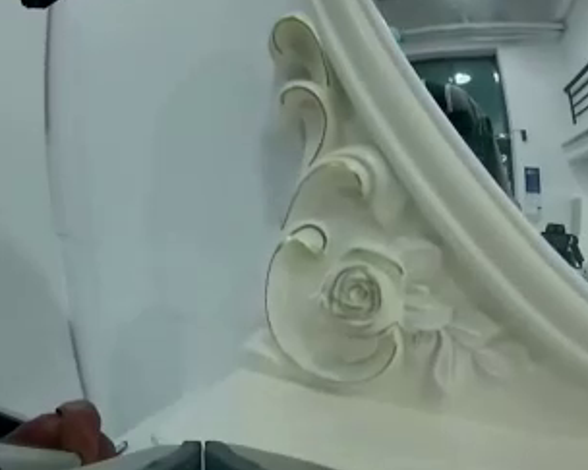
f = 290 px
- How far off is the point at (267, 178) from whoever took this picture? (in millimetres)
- approximately 302 millimetres
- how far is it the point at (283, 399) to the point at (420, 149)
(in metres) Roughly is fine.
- approximately 0.22 metres
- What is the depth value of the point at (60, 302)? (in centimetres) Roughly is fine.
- approximately 48 centimetres
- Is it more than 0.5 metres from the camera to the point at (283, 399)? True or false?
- false
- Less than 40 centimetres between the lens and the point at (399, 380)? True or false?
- true
